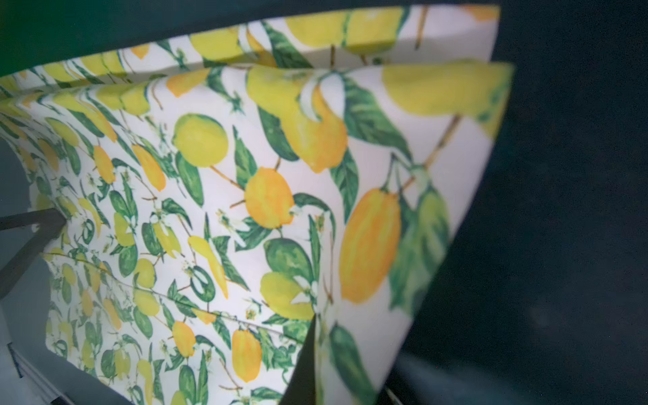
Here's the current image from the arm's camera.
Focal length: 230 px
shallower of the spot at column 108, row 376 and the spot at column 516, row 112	The spot at column 516, row 112
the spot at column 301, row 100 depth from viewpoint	8cm
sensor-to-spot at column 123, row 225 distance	16cm
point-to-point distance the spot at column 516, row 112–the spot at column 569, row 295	5cm
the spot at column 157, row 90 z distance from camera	10cm
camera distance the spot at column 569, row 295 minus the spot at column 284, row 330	-5cm
